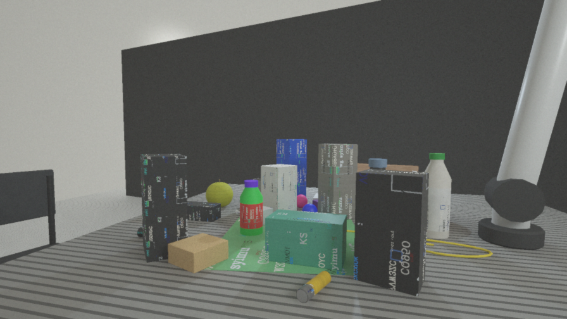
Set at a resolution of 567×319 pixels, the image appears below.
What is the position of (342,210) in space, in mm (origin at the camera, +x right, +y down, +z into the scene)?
(151, 130, 762)

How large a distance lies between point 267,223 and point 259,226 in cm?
14.8

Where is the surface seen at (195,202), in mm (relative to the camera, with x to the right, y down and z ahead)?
(-231, 114, 788)

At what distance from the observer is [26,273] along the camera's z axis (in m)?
0.46

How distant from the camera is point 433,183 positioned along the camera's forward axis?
628 millimetres

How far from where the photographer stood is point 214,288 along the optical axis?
1.370 ft

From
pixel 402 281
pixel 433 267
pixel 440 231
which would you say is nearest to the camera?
pixel 402 281

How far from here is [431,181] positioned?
630 millimetres

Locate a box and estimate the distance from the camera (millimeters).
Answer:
[306, 238], 485 millimeters

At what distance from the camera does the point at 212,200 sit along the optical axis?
0.87 m

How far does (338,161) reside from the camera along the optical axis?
2.451ft

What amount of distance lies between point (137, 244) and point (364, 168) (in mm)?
1627

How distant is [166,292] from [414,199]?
35.6 centimetres

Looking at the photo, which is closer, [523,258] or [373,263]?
[373,263]

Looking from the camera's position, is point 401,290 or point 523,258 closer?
point 401,290

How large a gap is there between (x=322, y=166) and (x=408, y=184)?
0.40 m

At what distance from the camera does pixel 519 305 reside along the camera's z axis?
378 mm

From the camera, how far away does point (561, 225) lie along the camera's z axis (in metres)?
0.74

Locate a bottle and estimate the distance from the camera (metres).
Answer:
(251, 209), 0.635 metres
